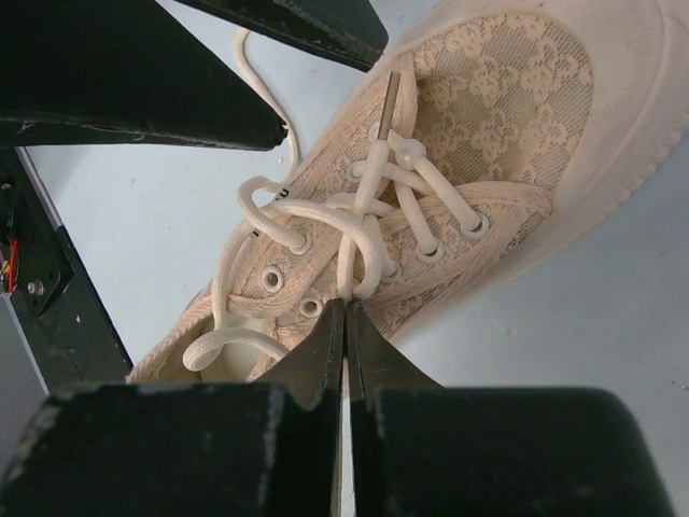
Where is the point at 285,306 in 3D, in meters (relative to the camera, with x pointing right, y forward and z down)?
(-0.022, 0.148, 0.016)

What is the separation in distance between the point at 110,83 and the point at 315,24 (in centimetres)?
5.2

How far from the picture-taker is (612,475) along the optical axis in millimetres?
30

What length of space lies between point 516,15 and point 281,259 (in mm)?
103

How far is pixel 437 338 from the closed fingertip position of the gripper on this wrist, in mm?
65

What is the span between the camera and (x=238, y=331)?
0.146 meters

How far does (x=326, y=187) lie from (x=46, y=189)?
32.8cm

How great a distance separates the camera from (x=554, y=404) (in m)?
0.033

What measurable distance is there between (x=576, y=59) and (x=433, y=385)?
0.325ft

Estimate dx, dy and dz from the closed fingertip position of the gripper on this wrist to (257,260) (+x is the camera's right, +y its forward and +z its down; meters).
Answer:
(-0.031, 0.001, -0.017)

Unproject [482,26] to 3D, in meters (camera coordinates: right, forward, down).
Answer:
(0.040, 0.126, -0.071)

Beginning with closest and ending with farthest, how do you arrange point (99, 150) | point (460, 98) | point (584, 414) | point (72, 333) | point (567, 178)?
1. point (584, 414)
2. point (567, 178)
3. point (460, 98)
4. point (99, 150)
5. point (72, 333)

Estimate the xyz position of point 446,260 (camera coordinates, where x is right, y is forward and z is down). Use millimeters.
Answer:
(32, 137, 0)

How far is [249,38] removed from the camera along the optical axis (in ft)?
0.767

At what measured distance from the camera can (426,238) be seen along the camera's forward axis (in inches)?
5.28

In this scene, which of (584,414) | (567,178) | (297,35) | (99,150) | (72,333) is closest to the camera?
(584,414)

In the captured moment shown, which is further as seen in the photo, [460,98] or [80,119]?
[460,98]

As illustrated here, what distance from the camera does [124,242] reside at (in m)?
0.310

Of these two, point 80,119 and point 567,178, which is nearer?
point 80,119

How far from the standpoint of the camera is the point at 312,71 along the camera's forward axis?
21.6cm

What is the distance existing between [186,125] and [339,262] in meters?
0.061

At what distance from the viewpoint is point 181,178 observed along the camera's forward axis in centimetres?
27.2

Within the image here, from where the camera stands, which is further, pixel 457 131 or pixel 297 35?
pixel 457 131

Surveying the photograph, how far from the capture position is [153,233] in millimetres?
292

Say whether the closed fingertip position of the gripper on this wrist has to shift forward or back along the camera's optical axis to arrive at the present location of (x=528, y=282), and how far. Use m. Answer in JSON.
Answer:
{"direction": "forward", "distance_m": 0.024}

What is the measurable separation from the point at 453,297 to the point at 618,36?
87mm

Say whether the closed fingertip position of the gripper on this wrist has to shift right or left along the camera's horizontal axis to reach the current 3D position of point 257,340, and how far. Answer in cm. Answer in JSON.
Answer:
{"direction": "left", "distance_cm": 3.1}
